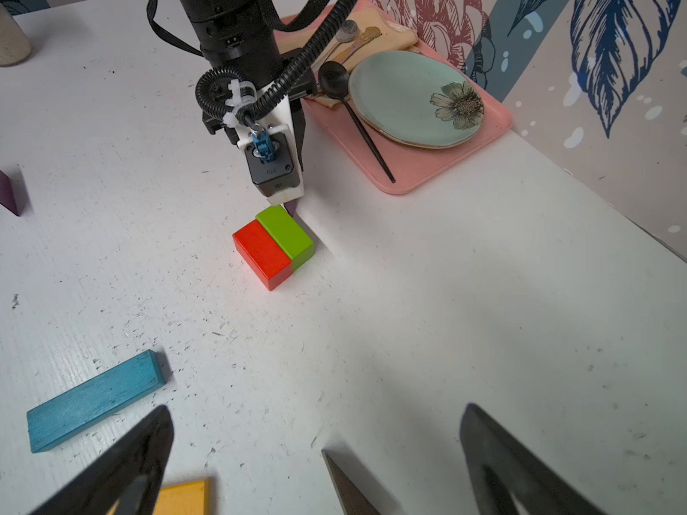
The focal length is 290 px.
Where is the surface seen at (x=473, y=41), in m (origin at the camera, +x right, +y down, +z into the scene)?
(0.202, -0.318, 0.473)

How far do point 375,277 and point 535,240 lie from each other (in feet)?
0.696

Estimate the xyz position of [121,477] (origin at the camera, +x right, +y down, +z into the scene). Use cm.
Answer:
(-5.5, 5.0, 6.6)

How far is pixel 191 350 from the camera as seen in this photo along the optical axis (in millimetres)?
251

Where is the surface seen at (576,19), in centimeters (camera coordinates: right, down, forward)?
(29.0, -27.9, 38.8)

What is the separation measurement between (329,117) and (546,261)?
0.325m

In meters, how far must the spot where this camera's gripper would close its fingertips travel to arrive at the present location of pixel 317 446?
0.173

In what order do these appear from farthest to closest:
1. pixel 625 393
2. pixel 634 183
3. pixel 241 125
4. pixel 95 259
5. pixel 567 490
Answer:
1. pixel 634 183
2. pixel 625 393
3. pixel 95 259
4. pixel 241 125
5. pixel 567 490

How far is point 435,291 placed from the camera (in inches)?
12.65

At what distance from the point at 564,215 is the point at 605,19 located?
21.8cm

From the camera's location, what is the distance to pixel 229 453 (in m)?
0.224

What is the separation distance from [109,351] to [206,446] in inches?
4.60

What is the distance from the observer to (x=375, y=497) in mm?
232

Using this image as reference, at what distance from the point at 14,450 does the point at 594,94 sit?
70.3 centimetres

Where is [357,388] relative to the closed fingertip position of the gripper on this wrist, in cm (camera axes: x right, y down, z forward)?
(2.0, 6.0, 16.9)

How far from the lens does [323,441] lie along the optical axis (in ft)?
0.791

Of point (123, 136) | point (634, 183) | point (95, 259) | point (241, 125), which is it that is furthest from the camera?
point (634, 183)

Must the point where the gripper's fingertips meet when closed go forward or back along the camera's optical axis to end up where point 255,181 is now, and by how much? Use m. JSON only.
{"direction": "forward", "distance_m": 0.102}

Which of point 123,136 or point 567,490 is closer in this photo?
point 567,490

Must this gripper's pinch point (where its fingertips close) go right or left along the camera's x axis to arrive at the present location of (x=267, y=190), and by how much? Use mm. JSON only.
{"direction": "left", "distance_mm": 49}

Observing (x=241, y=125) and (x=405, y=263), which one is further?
(x=405, y=263)

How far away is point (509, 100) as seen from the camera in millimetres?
479

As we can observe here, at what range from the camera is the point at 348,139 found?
39.8 cm

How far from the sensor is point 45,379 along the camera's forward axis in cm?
22.0

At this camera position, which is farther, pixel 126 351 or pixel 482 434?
pixel 126 351

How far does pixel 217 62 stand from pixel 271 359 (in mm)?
236

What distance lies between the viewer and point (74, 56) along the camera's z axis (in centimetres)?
38.7
